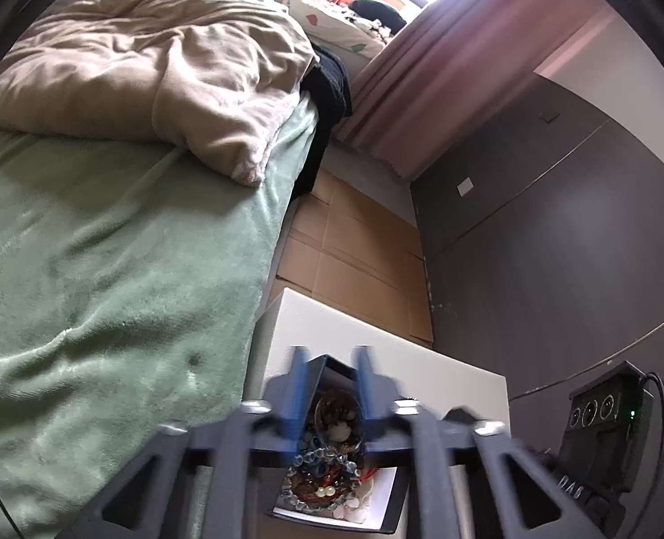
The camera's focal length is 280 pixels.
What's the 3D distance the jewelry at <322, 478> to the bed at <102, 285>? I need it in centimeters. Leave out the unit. 22.7
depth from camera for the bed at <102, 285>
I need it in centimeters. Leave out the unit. 16.3
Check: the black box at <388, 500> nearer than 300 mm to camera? Yes.
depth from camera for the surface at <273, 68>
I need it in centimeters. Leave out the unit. 41.8
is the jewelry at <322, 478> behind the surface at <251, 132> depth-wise No.
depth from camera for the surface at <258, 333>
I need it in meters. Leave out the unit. 0.258
